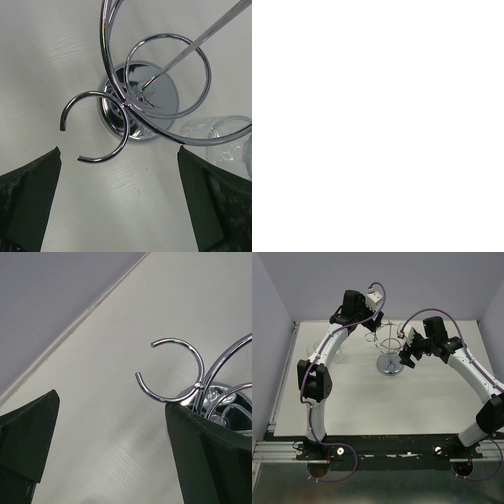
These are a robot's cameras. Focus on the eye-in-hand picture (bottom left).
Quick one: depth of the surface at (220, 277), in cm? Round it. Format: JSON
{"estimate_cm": 42}
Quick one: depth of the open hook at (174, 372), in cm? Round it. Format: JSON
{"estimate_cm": 38}
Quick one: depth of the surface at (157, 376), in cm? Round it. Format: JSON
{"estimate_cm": 39}
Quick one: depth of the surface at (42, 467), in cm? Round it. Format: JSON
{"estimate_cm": 12}
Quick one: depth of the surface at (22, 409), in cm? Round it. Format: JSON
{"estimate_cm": 11}
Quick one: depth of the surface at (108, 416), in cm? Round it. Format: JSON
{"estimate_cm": 38}
